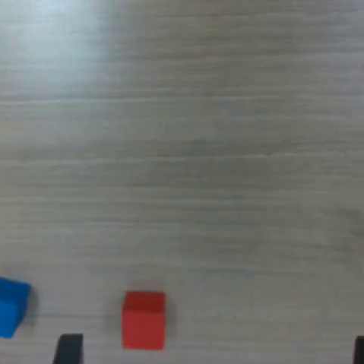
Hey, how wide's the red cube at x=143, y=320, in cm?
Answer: 2.6 cm wide.
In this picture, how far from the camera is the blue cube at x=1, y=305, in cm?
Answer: Approximately 28.8 cm.
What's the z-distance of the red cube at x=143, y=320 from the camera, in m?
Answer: Roughly 0.279 m.
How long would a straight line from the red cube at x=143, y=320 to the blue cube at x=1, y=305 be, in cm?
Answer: Close to 8.8 cm.
